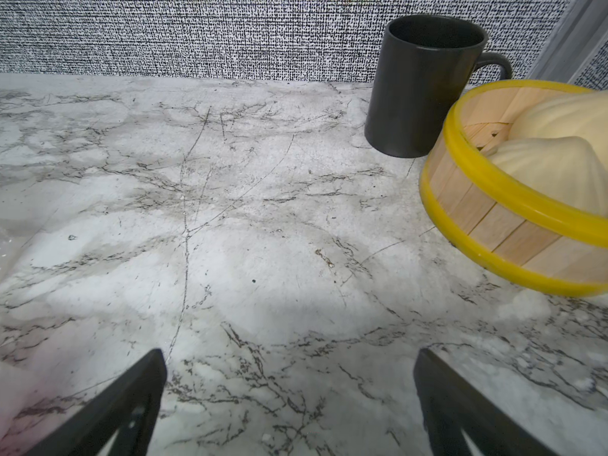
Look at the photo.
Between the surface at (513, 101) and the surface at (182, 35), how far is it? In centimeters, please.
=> 40 centimetres
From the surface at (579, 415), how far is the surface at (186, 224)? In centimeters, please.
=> 28 centimetres
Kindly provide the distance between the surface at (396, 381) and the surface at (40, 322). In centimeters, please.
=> 24 centimetres
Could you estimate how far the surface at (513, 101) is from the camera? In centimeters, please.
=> 25 centimetres
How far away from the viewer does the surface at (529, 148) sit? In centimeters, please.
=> 18 centimetres
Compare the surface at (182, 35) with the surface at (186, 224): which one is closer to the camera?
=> the surface at (186, 224)
